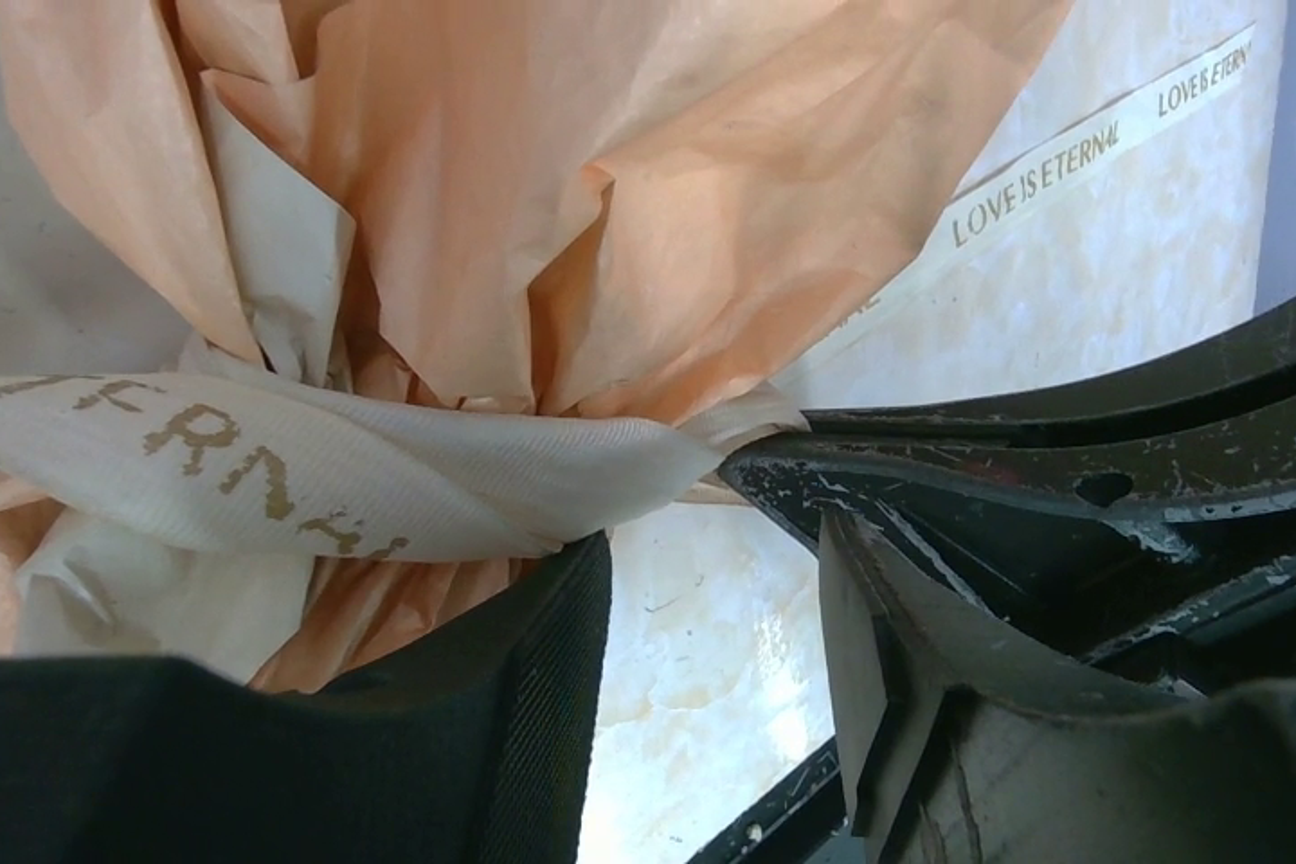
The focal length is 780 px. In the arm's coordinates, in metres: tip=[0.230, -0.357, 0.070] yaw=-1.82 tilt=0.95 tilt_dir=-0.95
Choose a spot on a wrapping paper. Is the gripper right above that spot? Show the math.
Wrapping paper: at (479, 207)
Spot straight below the gripper: (569, 476)
Offset right in the image: about -0.047 m
Offset up in the image: about 0.057 m
Image right, in the arm's axes = (cos(yaw), sin(yaw)) = (cos(-1.82), sin(-1.82)) = (-0.247, -0.969)
Image up, in the arm's axes = (-sin(yaw), cos(yaw)) = (0.969, -0.247)
Move = offset right * image right + offset up * image up = -0.047 * (-0.247, -0.969) + 0.057 * (0.969, -0.247) = (0.067, 0.031) m
Target = tip + move = (0.230, -0.357) + (0.067, 0.031) = (0.297, -0.326) m
Distance to move = sqrt(0.067^2 + 0.031^2) = 0.074 m
Lined up (within 0.02 m)? 0.074 >= 0.02, so no
